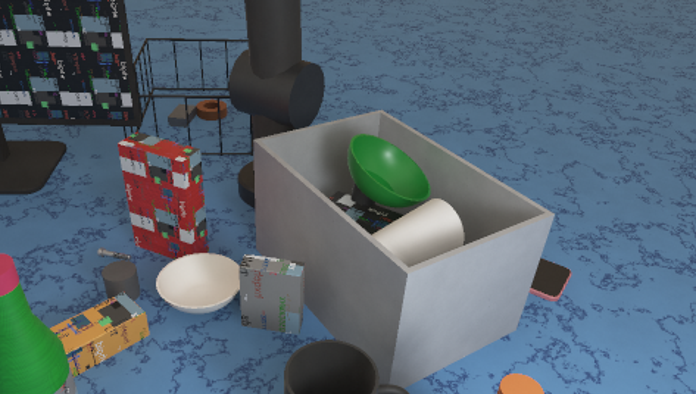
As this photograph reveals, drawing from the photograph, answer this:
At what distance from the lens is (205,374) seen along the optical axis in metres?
0.617

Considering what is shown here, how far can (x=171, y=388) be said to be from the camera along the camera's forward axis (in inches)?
23.48

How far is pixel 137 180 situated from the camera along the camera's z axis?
28.83 inches

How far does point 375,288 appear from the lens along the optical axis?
0.572 meters

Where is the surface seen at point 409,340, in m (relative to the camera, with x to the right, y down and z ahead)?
(0.062, 0.144, 0.579)

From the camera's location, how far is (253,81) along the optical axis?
0.812 metres

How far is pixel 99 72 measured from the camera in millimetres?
880

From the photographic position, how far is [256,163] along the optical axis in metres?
0.734

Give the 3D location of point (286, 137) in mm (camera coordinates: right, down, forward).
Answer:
(-79, -75, 743)

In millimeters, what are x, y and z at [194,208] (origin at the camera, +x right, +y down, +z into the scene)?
(-196, 14, 738)

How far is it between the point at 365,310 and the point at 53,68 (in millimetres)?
617

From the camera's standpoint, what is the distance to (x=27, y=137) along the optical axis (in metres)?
1.047

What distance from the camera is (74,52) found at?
86.0 cm
